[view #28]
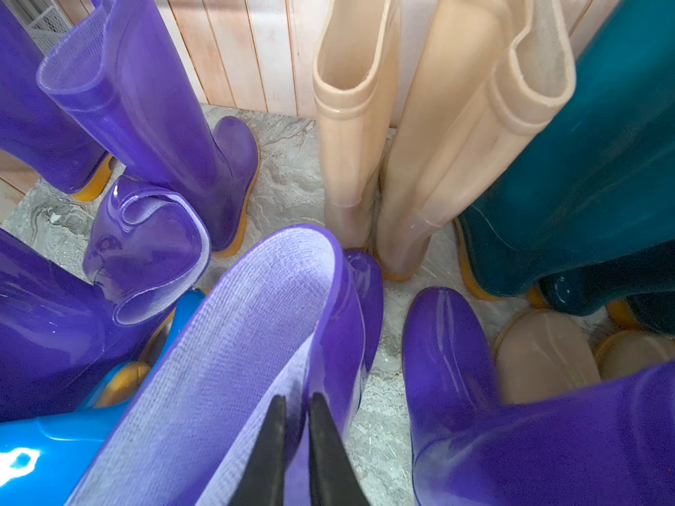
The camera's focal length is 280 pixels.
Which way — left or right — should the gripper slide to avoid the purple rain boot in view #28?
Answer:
Right.
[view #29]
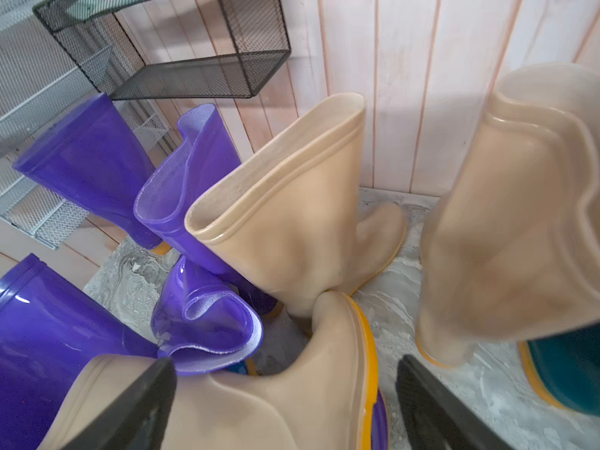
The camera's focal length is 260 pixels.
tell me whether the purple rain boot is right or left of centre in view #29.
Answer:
Left.
